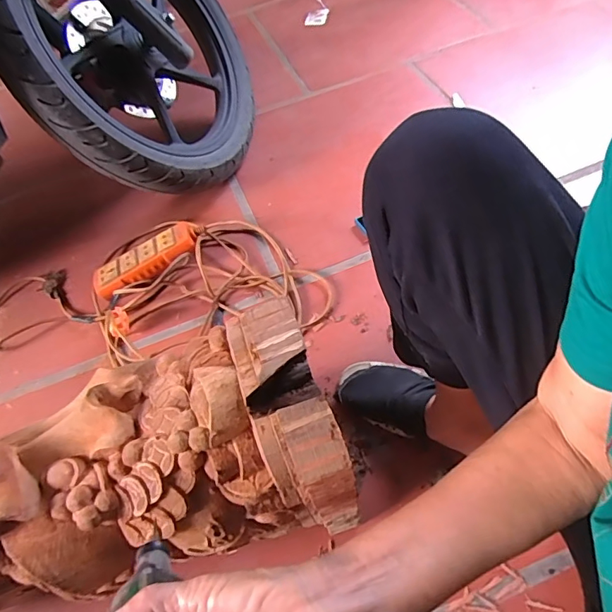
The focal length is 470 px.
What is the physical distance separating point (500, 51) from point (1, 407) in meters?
1.331

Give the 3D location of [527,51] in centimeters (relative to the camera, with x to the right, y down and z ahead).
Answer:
(55.1, -63.2, 116.8)

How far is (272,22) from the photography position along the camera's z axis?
135.9cm

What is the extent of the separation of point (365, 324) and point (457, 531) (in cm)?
47.5

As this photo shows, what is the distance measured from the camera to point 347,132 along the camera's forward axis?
41.32 inches

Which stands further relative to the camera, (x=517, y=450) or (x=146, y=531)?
(x=146, y=531)

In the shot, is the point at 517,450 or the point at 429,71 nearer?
the point at 517,450

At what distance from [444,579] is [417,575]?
17 millimetres

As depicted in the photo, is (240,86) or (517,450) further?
(240,86)

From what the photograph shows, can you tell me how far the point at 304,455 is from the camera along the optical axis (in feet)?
1.190

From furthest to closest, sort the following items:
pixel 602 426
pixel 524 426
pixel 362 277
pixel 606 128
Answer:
1. pixel 606 128
2. pixel 362 277
3. pixel 524 426
4. pixel 602 426

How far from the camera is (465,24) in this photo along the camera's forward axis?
125.6 centimetres

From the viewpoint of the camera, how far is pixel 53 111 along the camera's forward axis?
0.674 metres

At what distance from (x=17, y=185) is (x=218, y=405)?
882 mm

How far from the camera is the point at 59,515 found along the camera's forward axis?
416 millimetres

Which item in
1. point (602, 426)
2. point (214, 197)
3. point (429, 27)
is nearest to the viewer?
point (602, 426)

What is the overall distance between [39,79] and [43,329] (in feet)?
1.310

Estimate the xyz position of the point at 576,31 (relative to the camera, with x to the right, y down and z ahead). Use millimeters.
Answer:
(686, -696, 1191)

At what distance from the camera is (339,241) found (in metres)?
0.867

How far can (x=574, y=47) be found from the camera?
1.148 m

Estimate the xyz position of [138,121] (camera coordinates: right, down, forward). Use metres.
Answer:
(-0.313, -0.345, 0.879)

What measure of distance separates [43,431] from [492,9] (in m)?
1.464

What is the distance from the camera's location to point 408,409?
617 millimetres
